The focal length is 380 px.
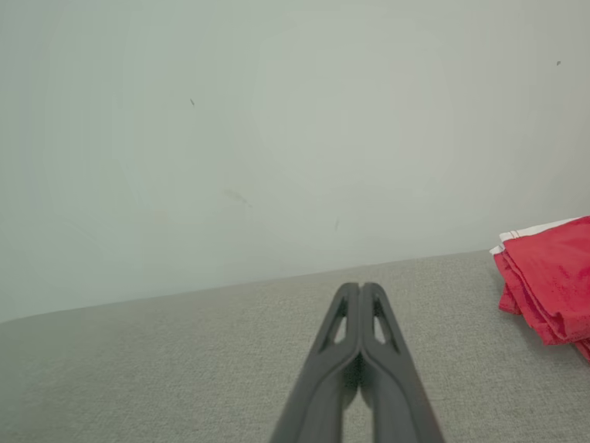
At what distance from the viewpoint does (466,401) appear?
230mm

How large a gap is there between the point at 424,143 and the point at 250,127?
0.28m

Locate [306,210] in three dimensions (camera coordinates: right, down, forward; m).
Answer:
(0.021, -0.018, 0.676)

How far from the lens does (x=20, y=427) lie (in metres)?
0.35

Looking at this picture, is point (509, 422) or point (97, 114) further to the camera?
point (97, 114)

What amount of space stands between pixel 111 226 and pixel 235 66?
0.38 meters

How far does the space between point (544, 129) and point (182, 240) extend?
0.65m

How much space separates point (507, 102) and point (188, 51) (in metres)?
0.50

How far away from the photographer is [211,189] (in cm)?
70.5

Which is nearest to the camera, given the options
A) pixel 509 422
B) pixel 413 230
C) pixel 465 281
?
pixel 509 422

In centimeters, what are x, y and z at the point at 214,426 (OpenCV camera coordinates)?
(-5.7, 14.7, 28.1)

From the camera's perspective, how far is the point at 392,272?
43.6 centimetres

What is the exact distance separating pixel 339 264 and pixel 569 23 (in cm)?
51.8

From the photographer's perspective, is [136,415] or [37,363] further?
[37,363]

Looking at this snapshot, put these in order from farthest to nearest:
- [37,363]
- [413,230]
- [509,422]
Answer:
[413,230]
[37,363]
[509,422]

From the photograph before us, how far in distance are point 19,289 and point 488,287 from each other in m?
0.94

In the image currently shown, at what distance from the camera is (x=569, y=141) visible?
21.11 inches

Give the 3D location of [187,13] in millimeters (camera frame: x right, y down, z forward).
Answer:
(-158, -310, 616)

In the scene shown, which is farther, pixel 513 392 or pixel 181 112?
pixel 181 112

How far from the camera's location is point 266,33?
1.963ft

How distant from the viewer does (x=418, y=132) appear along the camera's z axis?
1.932ft

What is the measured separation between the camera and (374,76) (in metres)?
0.58

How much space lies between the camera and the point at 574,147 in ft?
1.76
